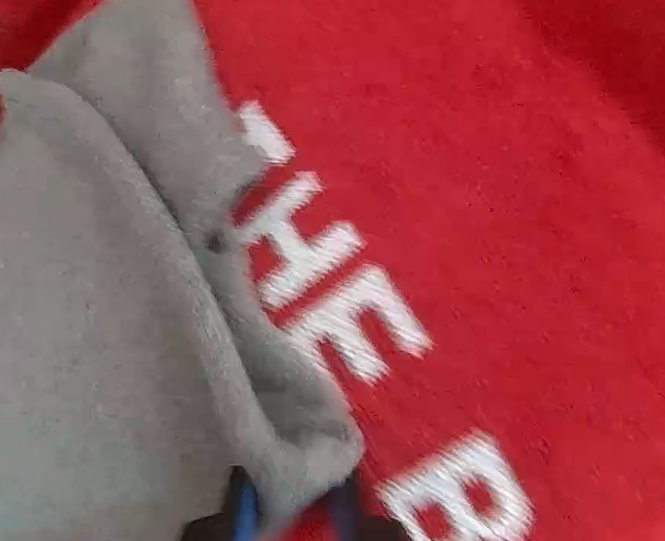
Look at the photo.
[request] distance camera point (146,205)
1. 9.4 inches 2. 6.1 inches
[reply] 2
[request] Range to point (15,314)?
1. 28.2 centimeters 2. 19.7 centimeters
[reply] 2
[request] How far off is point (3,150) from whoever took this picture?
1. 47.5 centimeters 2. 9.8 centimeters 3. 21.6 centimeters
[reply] 3
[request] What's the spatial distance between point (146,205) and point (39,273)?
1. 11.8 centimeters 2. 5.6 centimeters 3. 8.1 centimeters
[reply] 3
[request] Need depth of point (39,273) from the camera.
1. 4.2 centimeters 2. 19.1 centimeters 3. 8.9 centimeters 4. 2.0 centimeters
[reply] 2
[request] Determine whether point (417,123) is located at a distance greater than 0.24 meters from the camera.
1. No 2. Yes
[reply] 1
